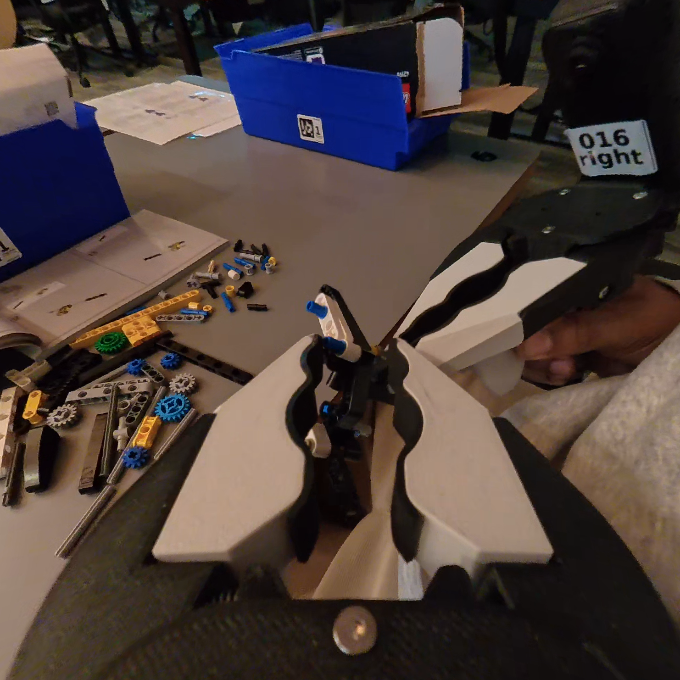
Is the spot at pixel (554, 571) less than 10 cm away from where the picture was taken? Yes
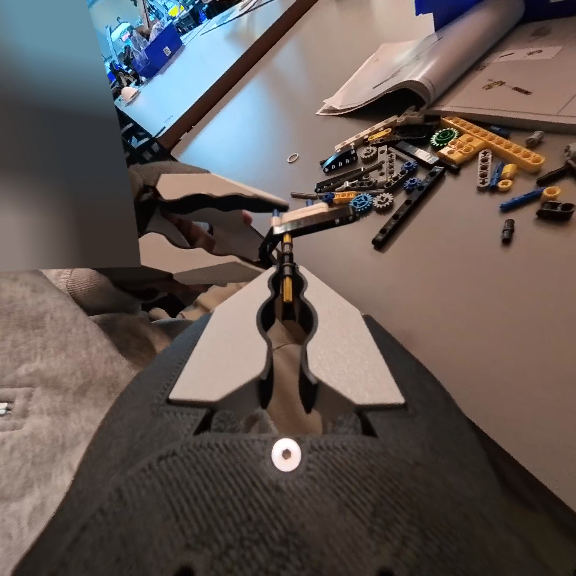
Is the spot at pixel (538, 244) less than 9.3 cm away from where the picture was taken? No
